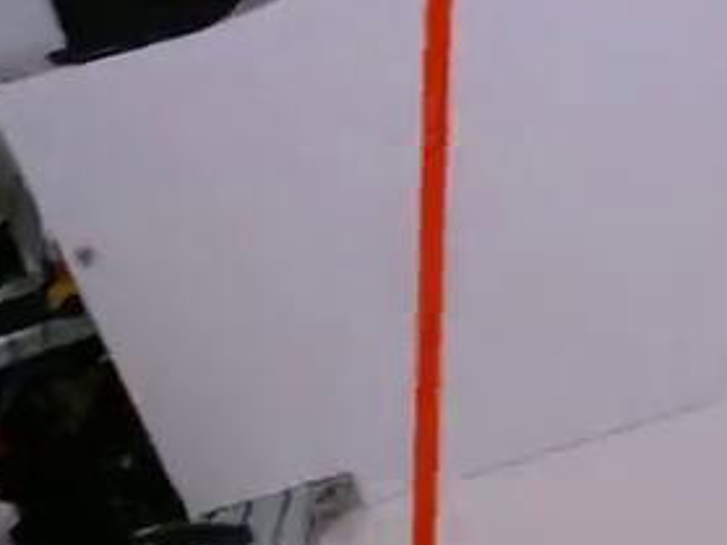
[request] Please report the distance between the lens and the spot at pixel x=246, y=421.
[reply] 35.6 in
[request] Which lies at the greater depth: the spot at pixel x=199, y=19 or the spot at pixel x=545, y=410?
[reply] the spot at pixel x=545, y=410
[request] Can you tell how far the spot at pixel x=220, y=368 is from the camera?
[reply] 35.1 in
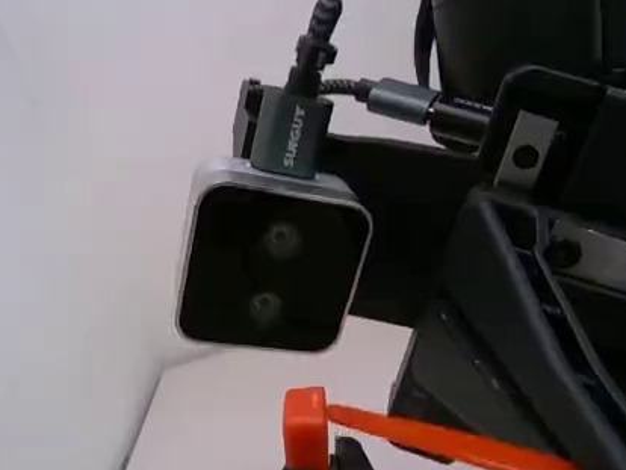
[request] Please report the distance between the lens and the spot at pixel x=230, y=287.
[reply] 5.5 in
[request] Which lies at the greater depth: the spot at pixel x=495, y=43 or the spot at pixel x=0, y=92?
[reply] the spot at pixel x=0, y=92
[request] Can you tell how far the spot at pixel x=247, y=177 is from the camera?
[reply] 5.2 in
